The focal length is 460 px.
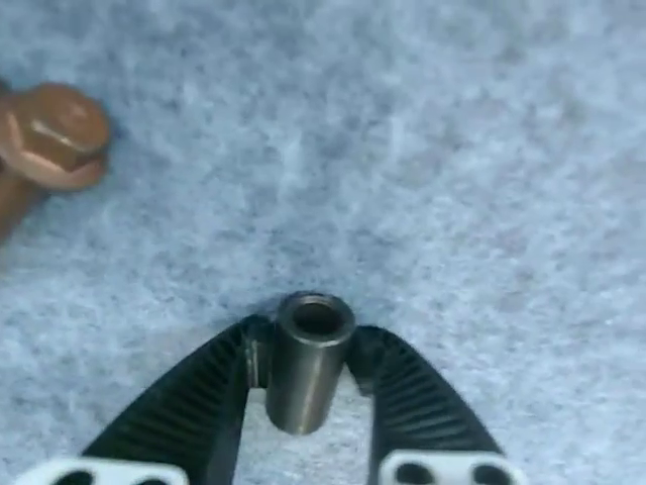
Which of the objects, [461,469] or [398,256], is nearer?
[461,469]

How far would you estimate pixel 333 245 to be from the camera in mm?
101

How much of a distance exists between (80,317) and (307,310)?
0.060 meters

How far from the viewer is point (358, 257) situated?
0.102 meters

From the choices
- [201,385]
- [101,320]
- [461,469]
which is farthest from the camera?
[101,320]

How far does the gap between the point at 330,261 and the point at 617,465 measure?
0.120m

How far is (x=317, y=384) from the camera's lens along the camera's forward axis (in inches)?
4.19

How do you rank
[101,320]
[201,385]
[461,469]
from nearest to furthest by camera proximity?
[461,469], [201,385], [101,320]

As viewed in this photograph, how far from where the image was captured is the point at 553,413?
5.11 inches

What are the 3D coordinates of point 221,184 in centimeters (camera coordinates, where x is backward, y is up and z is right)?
(-9.3, 1.0, -1.9)

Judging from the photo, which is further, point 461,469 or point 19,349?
point 19,349

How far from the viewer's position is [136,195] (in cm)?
9.6

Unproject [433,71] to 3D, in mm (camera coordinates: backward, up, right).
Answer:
(-77, 27, 20)

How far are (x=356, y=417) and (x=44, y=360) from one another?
0.298ft

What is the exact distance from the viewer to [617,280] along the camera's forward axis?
0.335 feet

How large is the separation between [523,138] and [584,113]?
1.0 cm

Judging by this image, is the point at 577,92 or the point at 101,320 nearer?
the point at 577,92

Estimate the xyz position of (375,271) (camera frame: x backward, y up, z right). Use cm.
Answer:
(-10.4, -0.8, 1.4)

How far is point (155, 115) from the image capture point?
85 millimetres

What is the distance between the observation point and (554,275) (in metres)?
0.102

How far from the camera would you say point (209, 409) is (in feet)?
0.292

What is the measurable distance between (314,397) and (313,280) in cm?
2.8

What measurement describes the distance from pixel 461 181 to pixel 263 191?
1.54 inches
